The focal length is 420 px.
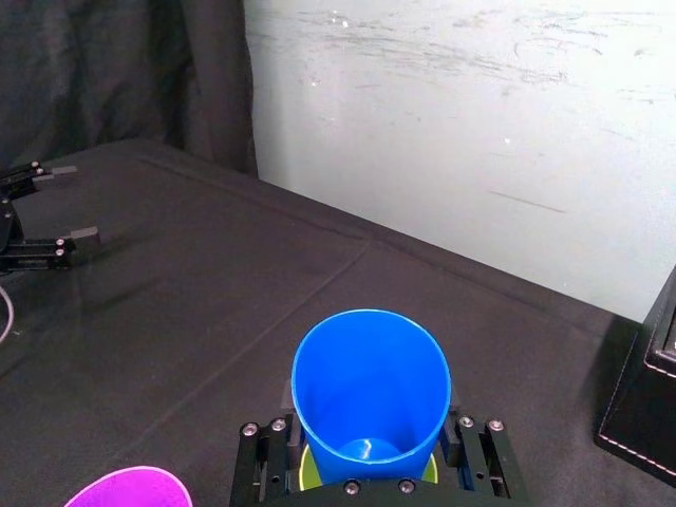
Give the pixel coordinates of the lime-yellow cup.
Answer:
(308, 465)

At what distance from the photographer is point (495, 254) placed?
0.74m

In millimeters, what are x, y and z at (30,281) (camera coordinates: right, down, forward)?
(-336, 23, 443)

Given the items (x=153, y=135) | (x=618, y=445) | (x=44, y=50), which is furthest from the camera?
(x=153, y=135)

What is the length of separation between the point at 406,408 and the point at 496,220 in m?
0.59

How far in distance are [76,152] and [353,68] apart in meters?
0.52

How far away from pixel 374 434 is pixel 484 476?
0.07 m

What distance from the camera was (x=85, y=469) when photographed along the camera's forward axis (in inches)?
10.95

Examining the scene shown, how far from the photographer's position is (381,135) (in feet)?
2.55

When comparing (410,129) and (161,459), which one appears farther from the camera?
(410,129)

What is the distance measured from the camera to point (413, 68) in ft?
2.22

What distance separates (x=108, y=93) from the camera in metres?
0.72

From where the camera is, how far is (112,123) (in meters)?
0.75

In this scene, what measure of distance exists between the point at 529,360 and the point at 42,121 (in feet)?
2.61

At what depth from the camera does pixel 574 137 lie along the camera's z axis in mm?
571

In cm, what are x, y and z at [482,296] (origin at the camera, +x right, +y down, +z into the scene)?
(13.8, 3.6, 41.0)

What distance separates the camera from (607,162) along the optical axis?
1.832 feet

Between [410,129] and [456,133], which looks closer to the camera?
[456,133]
